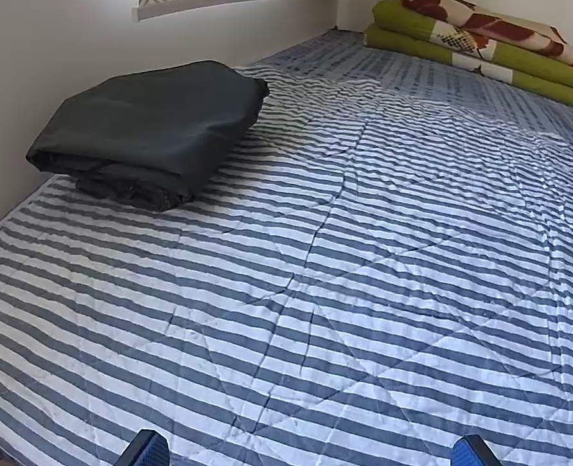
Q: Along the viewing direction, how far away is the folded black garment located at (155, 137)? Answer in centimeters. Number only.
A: 44.2
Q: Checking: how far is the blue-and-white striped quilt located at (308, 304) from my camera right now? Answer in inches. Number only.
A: 13.3
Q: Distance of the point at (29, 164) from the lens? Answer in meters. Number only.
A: 0.480
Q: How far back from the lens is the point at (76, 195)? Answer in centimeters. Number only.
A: 48.9
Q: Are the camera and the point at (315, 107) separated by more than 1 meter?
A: No.
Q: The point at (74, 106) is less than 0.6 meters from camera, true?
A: Yes.
